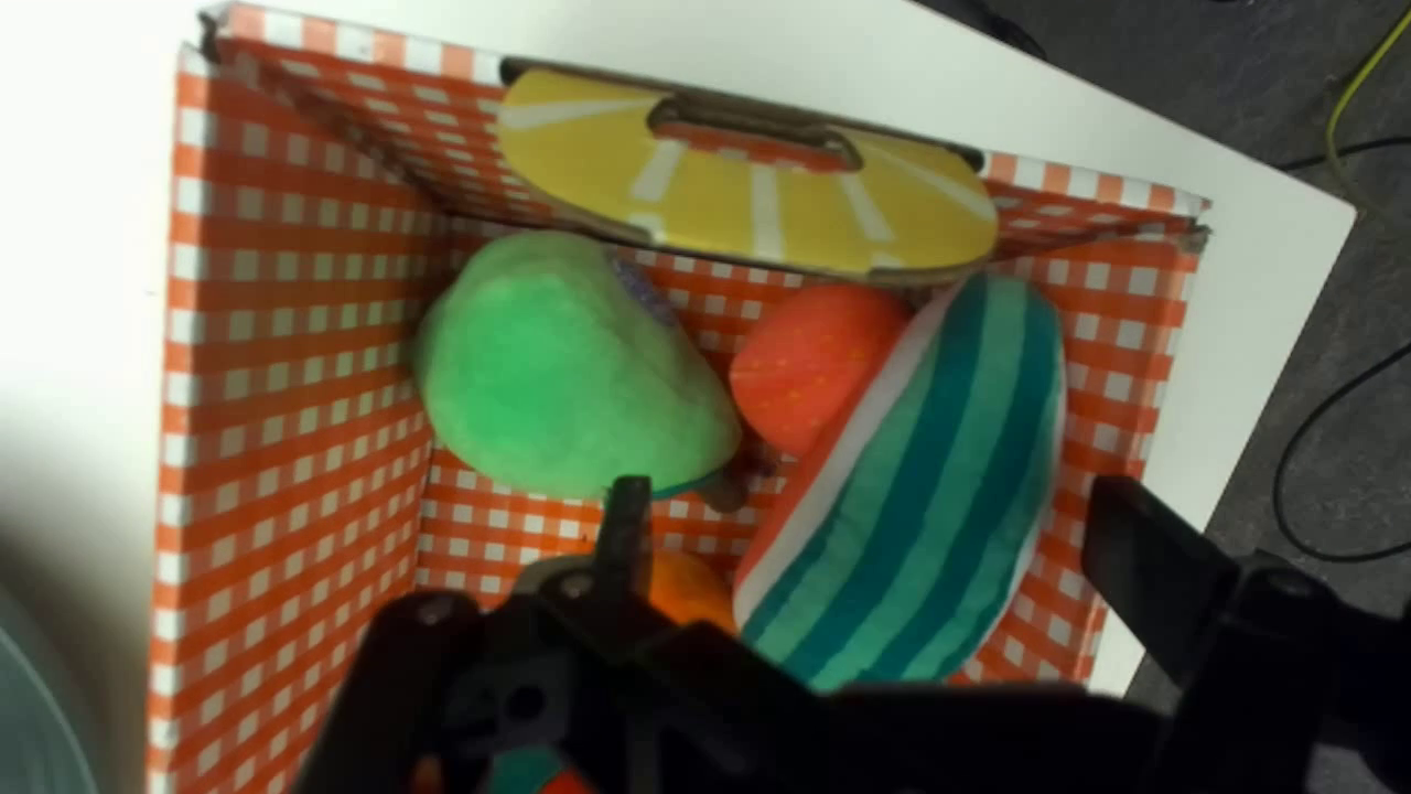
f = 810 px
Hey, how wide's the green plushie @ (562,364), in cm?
around 7.2 cm
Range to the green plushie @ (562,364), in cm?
around 17.5 cm
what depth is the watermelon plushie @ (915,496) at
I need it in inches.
around 6.2 in
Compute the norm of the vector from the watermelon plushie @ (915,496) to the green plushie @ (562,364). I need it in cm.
around 7.9 cm
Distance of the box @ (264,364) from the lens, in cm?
around 15.4 cm
